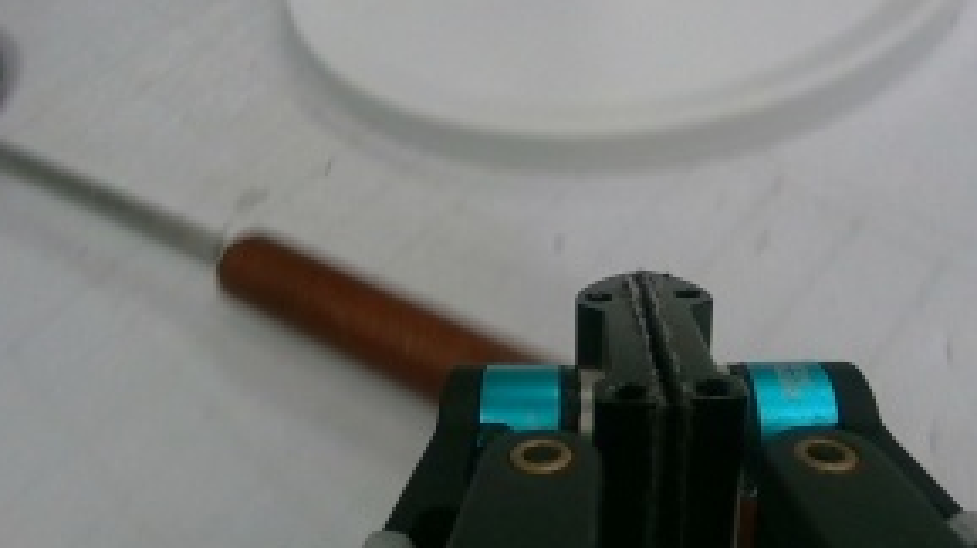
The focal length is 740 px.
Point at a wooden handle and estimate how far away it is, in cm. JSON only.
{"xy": [400, 336], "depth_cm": 14.6}
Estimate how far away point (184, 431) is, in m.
0.15
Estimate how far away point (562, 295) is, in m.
0.16
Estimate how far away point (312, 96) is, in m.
0.21
